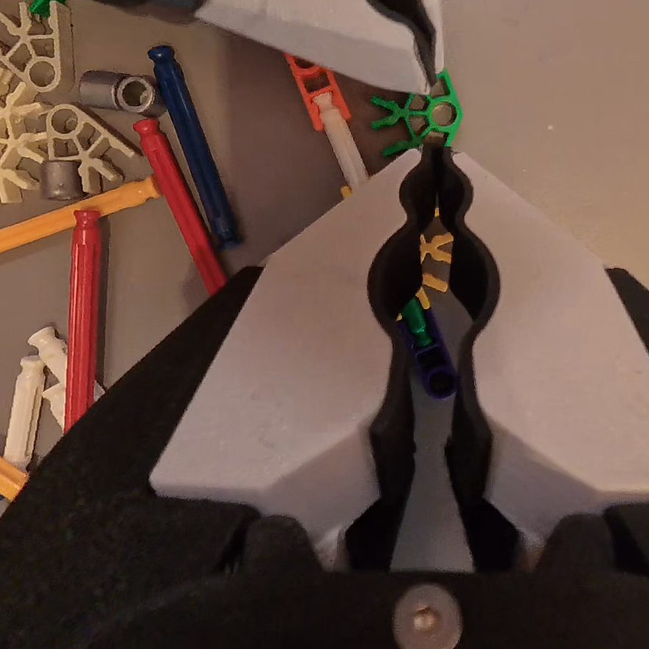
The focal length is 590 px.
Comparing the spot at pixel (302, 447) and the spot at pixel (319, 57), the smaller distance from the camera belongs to the spot at pixel (302, 447).
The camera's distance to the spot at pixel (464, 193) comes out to 4.3 in.
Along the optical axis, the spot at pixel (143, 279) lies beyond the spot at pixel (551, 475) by 4.2 in.
